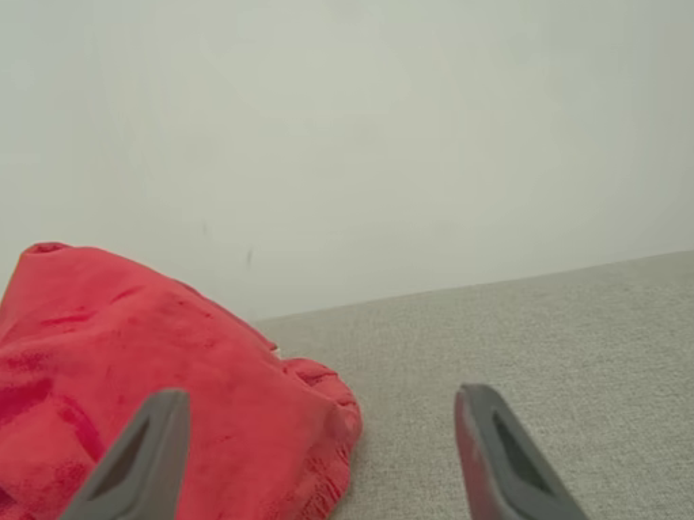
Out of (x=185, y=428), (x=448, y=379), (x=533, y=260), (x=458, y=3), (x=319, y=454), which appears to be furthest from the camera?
(x=533, y=260)

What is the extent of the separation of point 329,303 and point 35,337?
0.427 meters

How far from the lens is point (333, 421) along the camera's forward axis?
253 millimetres

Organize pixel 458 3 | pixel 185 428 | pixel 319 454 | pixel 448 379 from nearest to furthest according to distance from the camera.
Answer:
pixel 185 428, pixel 319 454, pixel 448 379, pixel 458 3

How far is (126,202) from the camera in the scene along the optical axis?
25.17 inches

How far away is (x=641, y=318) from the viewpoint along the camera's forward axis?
0.371 m

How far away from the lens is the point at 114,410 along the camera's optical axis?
0.204 metres

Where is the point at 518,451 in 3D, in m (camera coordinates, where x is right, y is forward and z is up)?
(0.025, 0.092, -0.027)

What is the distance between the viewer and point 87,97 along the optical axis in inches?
24.14

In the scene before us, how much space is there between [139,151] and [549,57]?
36.1cm

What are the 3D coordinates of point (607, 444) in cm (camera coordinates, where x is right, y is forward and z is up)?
(10.9, 26.7, -7.6)

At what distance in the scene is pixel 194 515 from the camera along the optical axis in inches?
7.80

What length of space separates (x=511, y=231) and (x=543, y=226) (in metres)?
0.029

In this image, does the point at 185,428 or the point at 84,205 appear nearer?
the point at 185,428

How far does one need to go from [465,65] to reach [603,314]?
0.931 feet

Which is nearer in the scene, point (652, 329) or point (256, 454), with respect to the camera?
point (256, 454)

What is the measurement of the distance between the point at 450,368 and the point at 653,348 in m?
0.103

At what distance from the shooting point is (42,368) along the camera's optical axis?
21.3cm

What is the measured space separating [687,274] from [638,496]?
234 millimetres

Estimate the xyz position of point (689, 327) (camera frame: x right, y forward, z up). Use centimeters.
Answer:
(18.3, 35.2, -3.6)

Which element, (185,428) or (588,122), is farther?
(588,122)

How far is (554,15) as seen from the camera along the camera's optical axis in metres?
0.578

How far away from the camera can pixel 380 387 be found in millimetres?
343
